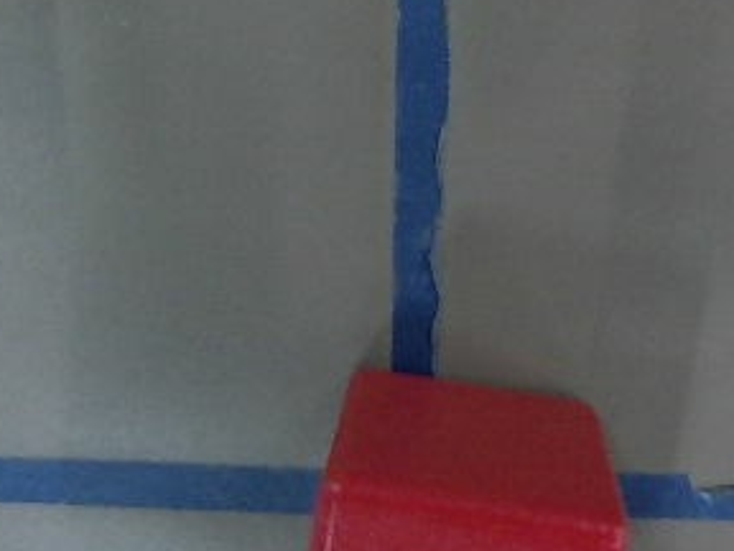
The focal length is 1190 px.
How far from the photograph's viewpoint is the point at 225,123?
0.221 metres

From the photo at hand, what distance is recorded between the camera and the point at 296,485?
0.793 ft

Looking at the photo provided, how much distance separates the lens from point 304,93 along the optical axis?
21.8cm

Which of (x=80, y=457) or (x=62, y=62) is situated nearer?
(x=62, y=62)

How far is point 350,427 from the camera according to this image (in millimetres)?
208

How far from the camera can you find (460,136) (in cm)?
21.8

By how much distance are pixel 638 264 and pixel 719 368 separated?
0.087 ft

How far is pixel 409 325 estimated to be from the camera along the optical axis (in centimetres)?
23.0

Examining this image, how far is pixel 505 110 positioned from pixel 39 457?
0.378 ft

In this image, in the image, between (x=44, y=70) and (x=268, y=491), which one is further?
(x=268, y=491)

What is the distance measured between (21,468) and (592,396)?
0.114 metres

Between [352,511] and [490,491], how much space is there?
22 mm

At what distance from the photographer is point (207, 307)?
0.232 m

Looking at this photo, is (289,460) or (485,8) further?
(289,460)

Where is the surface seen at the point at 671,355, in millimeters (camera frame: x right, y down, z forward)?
(59, 16, 227)

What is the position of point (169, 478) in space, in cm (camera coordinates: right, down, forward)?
(-3.9, 4.0, 24.3)

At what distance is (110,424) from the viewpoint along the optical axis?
0.791 feet

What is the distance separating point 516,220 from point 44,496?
0.359ft

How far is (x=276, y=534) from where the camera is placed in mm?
245

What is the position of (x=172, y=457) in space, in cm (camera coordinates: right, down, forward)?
(-3.8, 3.6, 24.2)

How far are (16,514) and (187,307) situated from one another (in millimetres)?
57
